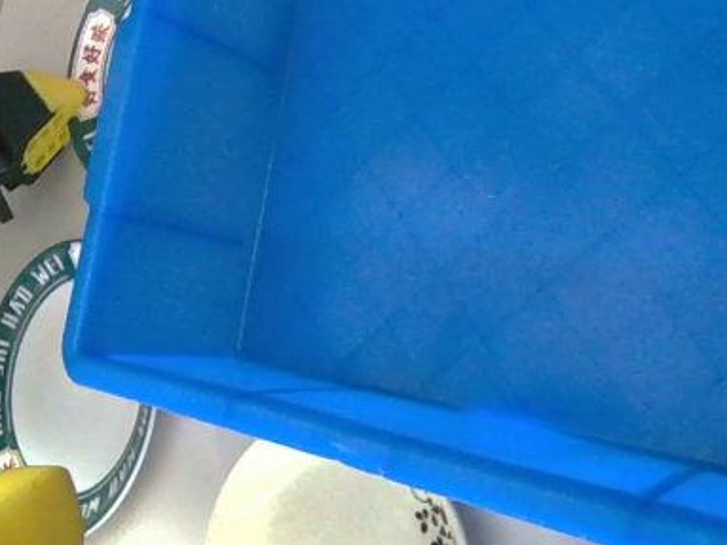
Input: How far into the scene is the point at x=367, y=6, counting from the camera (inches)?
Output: Close to 14.9 inches.
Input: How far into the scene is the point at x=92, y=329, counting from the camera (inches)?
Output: Close to 13.1 inches.
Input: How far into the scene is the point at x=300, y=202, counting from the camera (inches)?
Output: Close to 15.3 inches.
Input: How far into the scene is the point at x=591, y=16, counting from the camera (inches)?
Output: Close to 12.1 inches.
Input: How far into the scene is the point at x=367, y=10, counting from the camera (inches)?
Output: Close to 14.9 inches.
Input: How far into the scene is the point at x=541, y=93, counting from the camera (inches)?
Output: Close to 12.4 inches.
